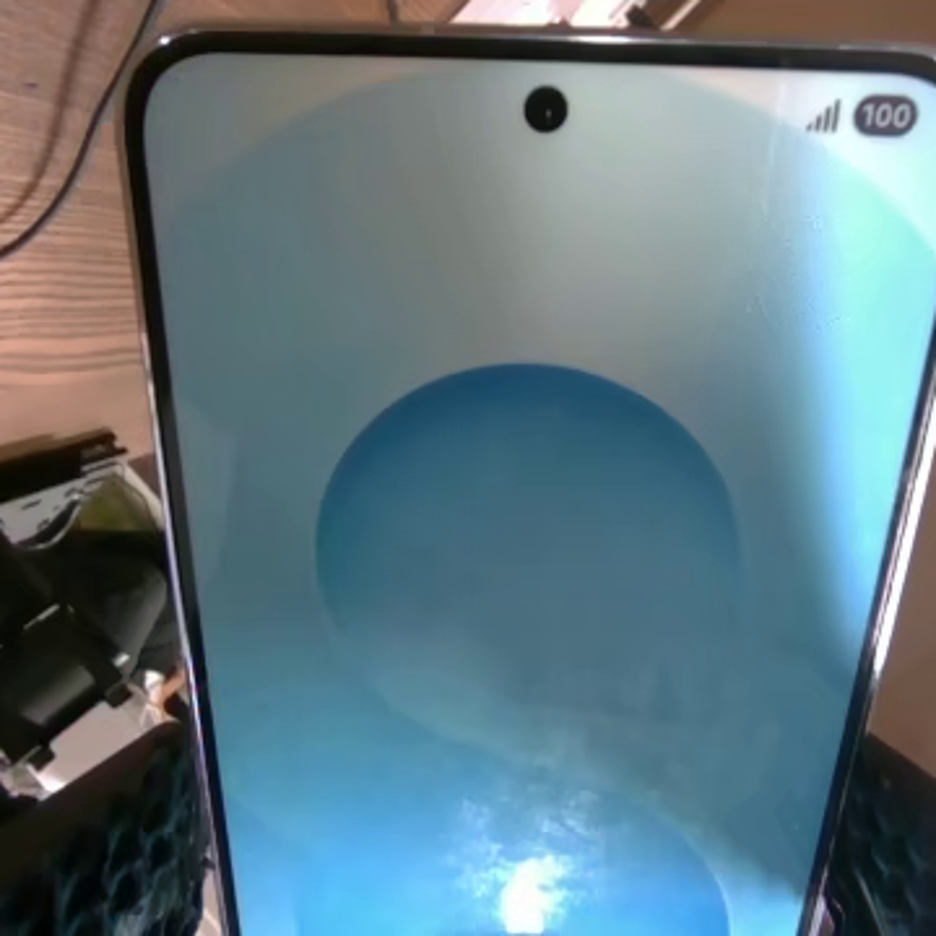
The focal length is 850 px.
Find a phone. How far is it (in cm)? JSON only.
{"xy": [555, 269], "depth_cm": 7.3}
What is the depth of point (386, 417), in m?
0.079
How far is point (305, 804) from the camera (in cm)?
9.5
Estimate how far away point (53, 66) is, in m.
0.285
